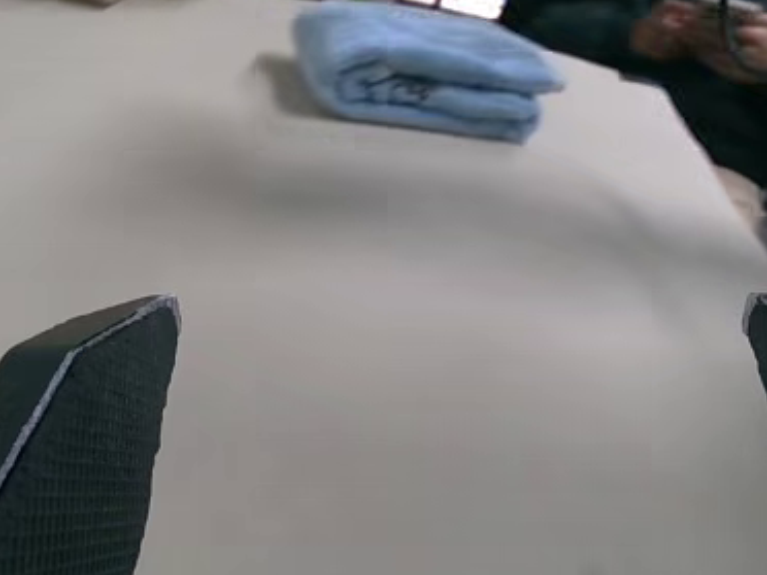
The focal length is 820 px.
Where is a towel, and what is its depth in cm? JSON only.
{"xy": [394, 64], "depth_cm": 46.4}
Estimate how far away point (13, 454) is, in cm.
6.4
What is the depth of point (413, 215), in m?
0.355
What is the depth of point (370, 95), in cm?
46.8
